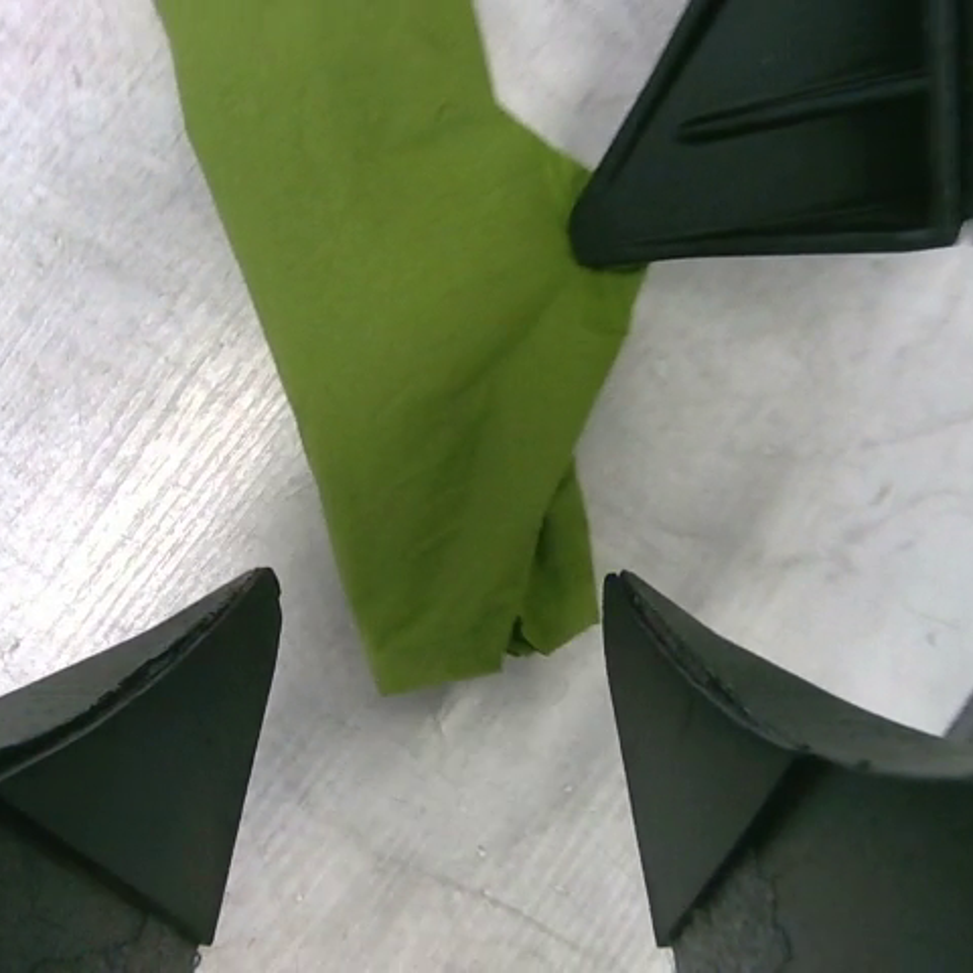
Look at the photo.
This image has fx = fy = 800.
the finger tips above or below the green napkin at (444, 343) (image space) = Below.
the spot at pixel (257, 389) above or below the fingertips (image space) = Above.
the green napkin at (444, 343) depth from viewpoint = 6.7 inches.
